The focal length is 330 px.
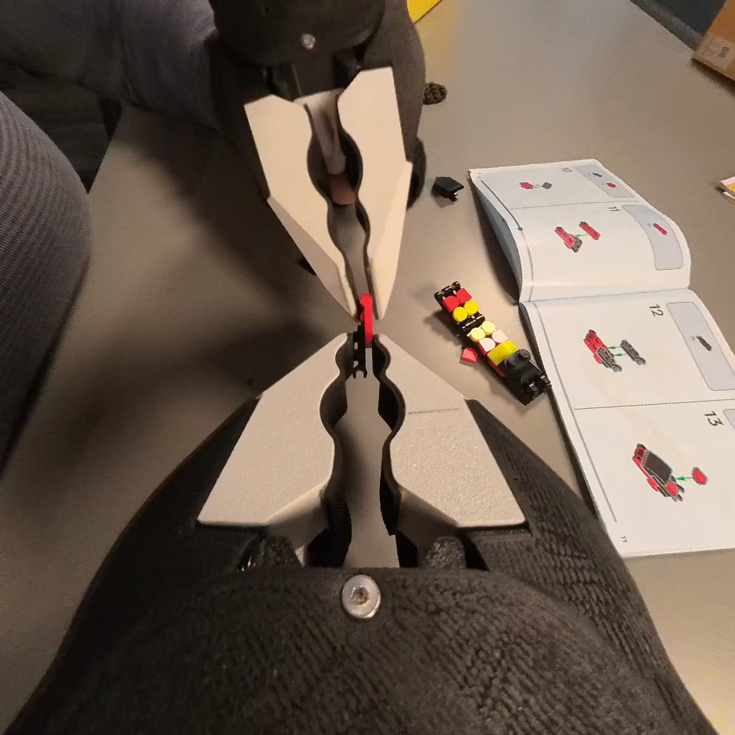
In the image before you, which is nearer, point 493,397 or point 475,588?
point 475,588

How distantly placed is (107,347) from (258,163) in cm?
14.2

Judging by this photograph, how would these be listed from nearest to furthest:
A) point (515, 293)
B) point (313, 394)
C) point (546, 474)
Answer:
point (546, 474) → point (313, 394) → point (515, 293)

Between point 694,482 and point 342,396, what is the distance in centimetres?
17.0

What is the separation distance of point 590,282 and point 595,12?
439 millimetres

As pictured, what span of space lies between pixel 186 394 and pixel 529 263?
21.0 cm

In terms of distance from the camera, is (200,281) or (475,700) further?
(200,281)

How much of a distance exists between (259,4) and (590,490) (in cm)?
25.2

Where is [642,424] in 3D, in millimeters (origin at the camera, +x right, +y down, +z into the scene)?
(136, 28, 166)

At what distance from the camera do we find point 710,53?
0.318m

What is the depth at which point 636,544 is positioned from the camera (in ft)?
0.462

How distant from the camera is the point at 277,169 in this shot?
139mm

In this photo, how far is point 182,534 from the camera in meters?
0.062

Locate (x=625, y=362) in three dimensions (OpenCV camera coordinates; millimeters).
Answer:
(140, -3, 181)

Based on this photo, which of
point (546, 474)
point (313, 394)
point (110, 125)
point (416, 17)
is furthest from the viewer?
point (110, 125)

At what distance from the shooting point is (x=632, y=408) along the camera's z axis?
0.170m

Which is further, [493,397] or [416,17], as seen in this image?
[416,17]

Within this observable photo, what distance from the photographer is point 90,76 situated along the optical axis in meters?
0.266

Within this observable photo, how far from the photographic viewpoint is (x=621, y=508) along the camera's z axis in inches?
5.82

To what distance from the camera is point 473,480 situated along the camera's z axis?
7.3cm

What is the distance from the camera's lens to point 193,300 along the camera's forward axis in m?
0.210

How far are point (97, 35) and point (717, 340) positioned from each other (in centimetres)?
46.5

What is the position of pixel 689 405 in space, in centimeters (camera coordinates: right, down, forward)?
(16.3, 1.9, 17.0)
